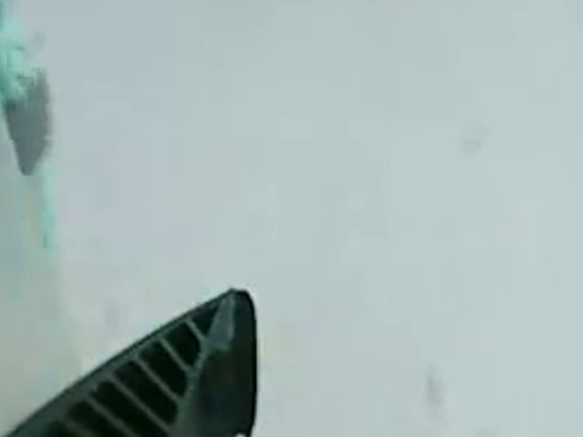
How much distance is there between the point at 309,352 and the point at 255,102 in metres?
0.117

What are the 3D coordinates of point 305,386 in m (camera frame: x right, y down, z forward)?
(0.005, 0.063, 0.387)

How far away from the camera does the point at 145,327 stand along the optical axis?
0.392 metres

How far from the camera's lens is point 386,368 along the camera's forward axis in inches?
15.40

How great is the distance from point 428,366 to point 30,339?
5.96 inches

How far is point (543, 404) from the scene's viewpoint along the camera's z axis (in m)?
0.390

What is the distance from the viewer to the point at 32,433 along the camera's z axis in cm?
10.8

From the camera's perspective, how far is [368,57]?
46.1 cm

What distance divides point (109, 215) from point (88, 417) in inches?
12.11

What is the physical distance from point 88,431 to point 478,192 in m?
0.339

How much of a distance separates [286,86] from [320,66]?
0.020 m

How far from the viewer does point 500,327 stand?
40.2cm

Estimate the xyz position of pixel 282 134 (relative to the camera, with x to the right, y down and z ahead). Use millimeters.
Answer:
(-4, -37, 438)

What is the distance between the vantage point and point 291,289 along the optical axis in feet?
1.322

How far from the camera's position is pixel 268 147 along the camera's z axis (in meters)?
0.433

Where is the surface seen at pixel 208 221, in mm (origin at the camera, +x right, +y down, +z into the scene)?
(-34, 1, 414)

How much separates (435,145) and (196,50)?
4.54 inches

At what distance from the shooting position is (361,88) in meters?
0.453
